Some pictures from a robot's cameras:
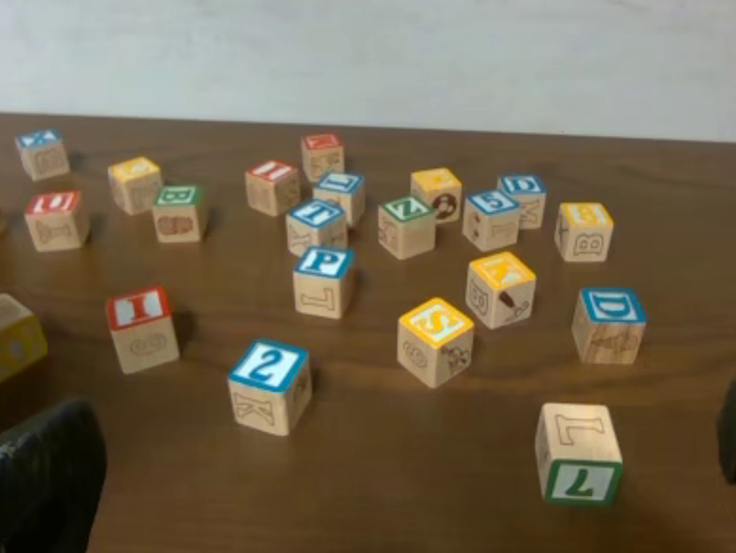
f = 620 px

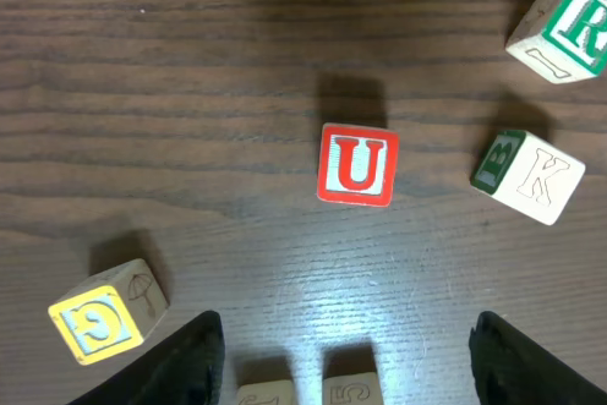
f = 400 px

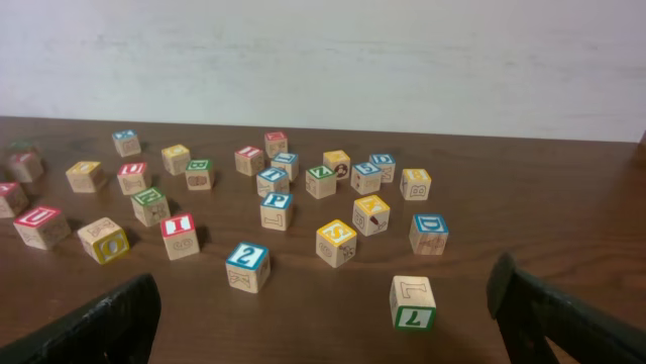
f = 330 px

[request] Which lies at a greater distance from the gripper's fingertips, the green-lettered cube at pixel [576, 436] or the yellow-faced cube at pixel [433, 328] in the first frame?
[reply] the yellow-faced cube
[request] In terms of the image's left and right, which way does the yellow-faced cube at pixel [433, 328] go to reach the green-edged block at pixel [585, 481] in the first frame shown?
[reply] right
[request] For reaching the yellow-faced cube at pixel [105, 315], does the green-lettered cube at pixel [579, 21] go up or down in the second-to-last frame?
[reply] down
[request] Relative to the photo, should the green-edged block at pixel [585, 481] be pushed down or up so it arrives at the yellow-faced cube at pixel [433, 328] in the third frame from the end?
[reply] up
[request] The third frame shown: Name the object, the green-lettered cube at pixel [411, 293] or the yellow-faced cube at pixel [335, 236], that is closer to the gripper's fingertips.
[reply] the green-lettered cube
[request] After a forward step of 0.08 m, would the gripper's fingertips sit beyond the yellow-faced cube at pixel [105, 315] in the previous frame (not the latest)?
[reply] yep
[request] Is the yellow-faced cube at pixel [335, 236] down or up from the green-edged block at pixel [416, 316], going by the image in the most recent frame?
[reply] up
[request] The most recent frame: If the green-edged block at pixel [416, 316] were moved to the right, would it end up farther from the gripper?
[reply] yep
